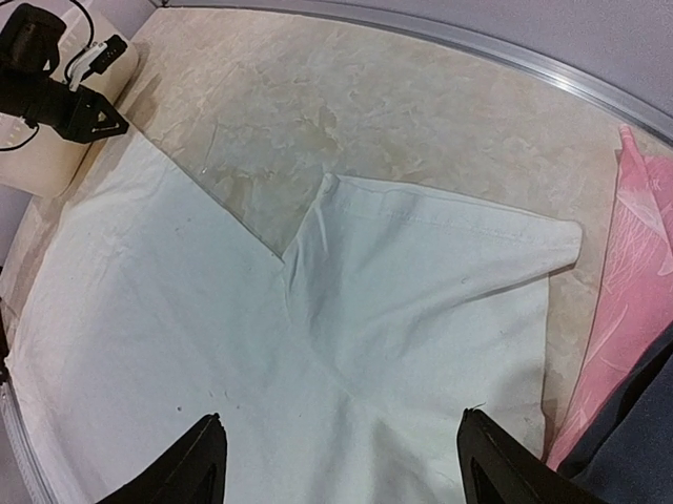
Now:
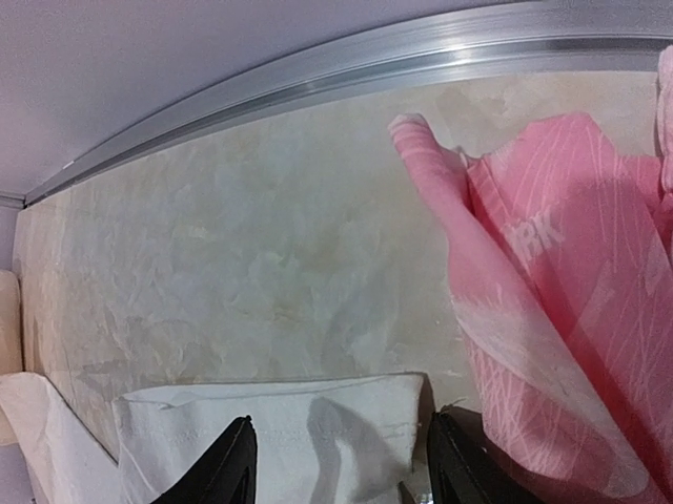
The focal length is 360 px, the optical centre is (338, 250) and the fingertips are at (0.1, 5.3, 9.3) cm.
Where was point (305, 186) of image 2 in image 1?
[552, 122]
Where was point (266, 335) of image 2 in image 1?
[503, 174]
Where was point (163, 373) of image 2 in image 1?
[388, 167]
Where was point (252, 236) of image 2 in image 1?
[514, 127]
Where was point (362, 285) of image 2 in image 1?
[567, 176]
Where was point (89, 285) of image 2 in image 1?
[303, 87]
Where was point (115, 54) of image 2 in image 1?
out of view
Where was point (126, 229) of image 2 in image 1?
[383, 71]
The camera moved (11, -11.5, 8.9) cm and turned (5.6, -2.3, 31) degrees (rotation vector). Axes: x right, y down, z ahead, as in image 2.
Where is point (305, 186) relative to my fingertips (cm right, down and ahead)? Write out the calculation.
Match in image 1: (552, 122)
Lens distortion: too large to triangulate
Depth ~ 13.0 cm
Right of the camera = (x - centre x) * depth / focal length = (305 - 338) * 13.0 / 360 = -1.2 cm
Down from the camera = (y - centre y) * depth / focal length = (186 - 250) * 13.0 / 360 = -2.3 cm
Offset = (right, down, depth) - fingertips = (-1.2, -2.3, 13.0) - (0.1, 5.3, 9.3) = (-1.3, -7.6, 3.7) cm
Between the fingers? no
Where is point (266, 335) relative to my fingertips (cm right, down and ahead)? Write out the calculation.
Match in image 1: (503, 174)
Lens distortion: too large to triangulate
Depth ~ 13.3 cm
Right of the camera = (x - centre x) * depth / focal length = (266 - 338) * 13.3 / 360 = -2.7 cm
Down from the camera = (y - centre y) * depth / focal length = (335 - 250) * 13.3 / 360 = 3.1 cm
Offset = (right, down, depth) - fingertips = (-2.7, 3.1, 13.3) - (0.1, 5.3, 9.3) = (-2.8, -2.2, 4.0) cm
Between the fingers? no
